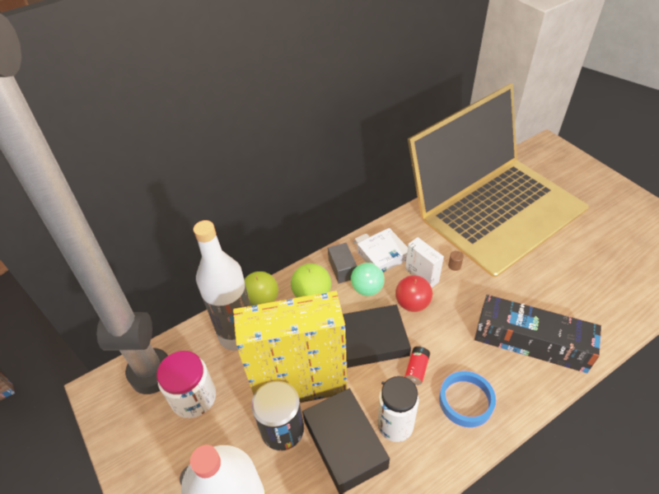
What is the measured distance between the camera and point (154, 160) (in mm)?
1117

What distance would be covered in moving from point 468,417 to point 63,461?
4.843 ft

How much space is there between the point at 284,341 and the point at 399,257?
413 millimetres

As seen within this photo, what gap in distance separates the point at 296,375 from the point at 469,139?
667 millimetres

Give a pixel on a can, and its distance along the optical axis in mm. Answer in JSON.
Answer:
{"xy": [278, 415], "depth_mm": 804}

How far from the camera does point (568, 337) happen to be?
92.4 centimetres

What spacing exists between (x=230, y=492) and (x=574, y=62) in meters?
1.97

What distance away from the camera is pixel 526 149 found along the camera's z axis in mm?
1355

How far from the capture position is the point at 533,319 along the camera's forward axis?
0.95 meters

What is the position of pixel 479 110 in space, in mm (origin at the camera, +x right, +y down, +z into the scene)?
(333, -302, 1178)

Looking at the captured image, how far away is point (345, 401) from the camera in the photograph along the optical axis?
2.885 ft

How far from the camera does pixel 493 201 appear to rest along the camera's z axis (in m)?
1.22

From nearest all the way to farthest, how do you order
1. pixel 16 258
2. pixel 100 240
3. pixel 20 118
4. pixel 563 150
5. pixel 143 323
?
pixel 20 118, pixel 143 323, pixel 16 258, pixel 100 240, pixel 563 150

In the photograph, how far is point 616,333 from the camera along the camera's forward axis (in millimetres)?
996

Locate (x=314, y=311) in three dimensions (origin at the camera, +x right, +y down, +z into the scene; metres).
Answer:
(-0.023, 0.096, 0.786)

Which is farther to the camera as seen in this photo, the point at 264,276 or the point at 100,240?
the point at 100,240

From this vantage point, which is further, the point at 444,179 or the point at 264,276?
the point at 444,179

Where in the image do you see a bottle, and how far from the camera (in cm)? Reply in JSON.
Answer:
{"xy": [219, 285], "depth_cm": 86.0}

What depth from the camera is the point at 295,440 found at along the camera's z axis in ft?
2.84

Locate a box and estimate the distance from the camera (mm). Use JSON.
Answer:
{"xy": [345, 440], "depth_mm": 836}
